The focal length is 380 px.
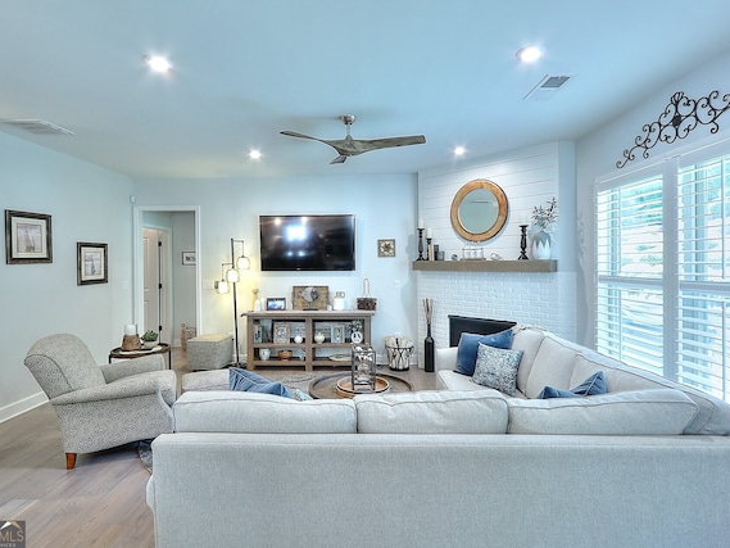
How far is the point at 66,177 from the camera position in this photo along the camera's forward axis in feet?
13.7

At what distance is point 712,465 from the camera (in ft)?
4.65

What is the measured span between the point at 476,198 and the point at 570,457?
3660 mm

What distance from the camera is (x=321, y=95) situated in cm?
279

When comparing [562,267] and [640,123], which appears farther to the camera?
[562,267]

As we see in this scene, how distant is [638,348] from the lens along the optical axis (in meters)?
3.16

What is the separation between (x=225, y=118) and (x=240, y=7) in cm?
151

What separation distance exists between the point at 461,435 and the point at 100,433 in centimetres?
251

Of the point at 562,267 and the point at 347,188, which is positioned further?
the point at 347,188

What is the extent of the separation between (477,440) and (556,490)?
0.32m

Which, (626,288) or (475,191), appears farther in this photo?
(475,191)

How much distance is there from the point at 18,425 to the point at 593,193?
5722 mm

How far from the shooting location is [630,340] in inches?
129

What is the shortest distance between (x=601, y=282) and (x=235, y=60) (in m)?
3.63

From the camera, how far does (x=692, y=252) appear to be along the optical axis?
2551mm

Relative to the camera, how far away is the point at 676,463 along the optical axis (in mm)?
1419

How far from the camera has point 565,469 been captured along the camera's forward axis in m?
1.42

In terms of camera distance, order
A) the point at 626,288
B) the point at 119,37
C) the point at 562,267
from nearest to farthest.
the point at 119,37
the point at 626,288
the point at 562,267

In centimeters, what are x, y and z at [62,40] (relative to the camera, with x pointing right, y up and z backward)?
(-165, 127, -203)

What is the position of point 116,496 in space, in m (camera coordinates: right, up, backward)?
(-1.52, -1.35, -2.29)

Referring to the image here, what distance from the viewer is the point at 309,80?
2.55 m

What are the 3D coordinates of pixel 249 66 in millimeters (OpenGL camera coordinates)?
(-722, 1295, -2362)

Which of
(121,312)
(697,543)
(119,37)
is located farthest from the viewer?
(121,312)
